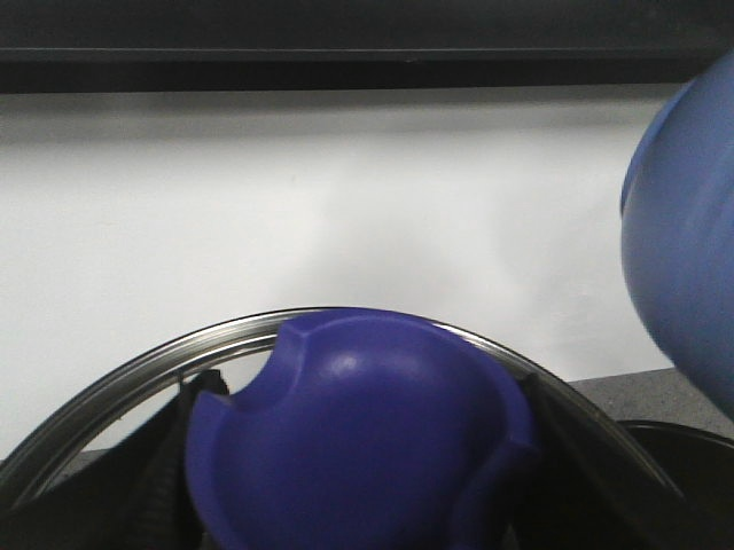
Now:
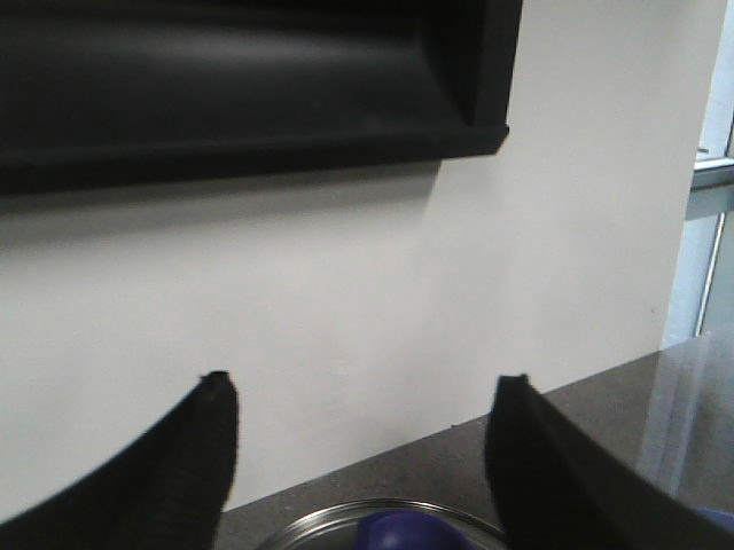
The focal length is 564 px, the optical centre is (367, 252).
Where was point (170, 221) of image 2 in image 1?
[463, 129]
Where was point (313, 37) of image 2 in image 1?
out of view
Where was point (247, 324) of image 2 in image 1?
[510, 236]
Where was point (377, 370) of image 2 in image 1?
[621, 301]
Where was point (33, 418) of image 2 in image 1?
[330, 290]
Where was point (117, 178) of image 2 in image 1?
[455, 80]
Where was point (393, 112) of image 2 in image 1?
[722, 27]
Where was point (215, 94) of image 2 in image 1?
[548, 0]
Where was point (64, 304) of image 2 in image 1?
[368, 195]
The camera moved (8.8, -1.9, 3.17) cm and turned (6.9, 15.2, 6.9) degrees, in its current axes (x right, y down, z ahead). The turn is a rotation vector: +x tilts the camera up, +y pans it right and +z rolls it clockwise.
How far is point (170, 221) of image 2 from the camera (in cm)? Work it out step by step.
Match in image 1: (463, 129)
Lens distortion: small
With the camera's turn undone = (463, 129) rotated by (-6.9, -15.2, -6.9) degrees = (301, 198)
Disparity in x = 301 - 170 = 131 px
Pixels from centre = 301 - 367 = -66 px
Depth = (focal length * move right - pixels from centre * move ahead) / disparity = (564 * 8.8 - (-66) * 3.17) / 131 = (4963.2 - (-209.22)) / 131 = 5172.42 / 131 = 39.5 cm
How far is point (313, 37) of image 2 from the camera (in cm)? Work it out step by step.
Match in image 1: out of view, so can't triangulate
Estimated depth: about 37.1 cm
